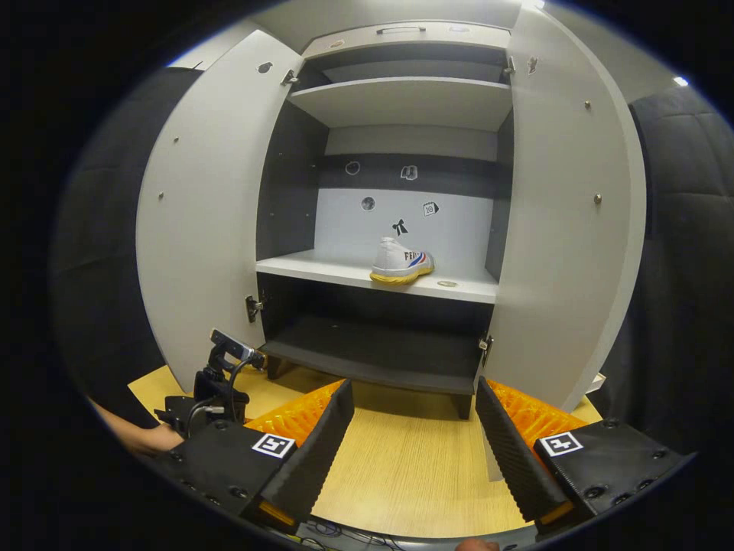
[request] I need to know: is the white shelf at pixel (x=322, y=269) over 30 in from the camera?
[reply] No.
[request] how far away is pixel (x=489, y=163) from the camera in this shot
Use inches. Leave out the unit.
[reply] 21
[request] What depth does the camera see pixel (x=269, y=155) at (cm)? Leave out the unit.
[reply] 43
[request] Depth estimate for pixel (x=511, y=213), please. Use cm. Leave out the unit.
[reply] 30
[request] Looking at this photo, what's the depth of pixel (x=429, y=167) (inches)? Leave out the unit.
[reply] 23
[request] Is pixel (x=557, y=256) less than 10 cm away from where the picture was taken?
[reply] No.
